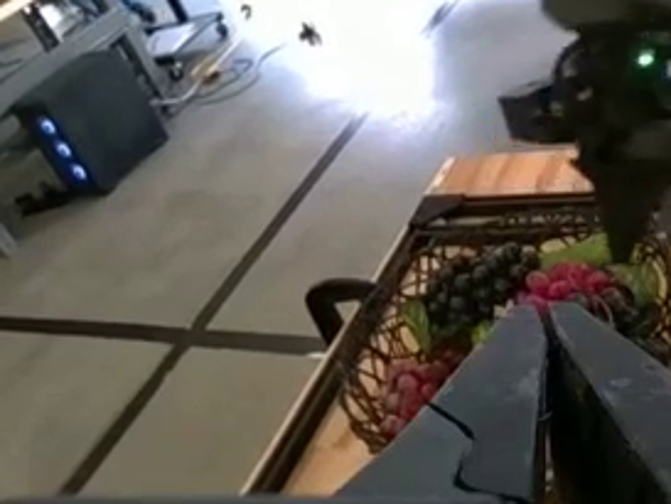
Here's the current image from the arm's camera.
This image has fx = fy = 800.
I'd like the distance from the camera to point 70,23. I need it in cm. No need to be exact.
402

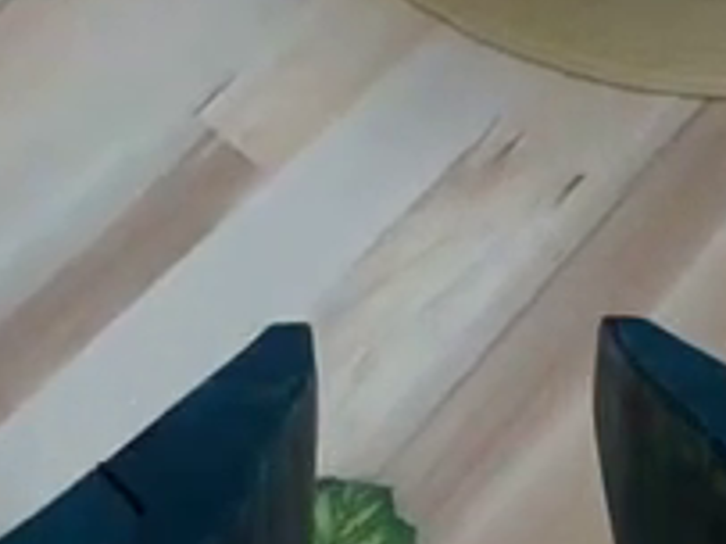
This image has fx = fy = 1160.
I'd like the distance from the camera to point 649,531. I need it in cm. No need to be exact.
9

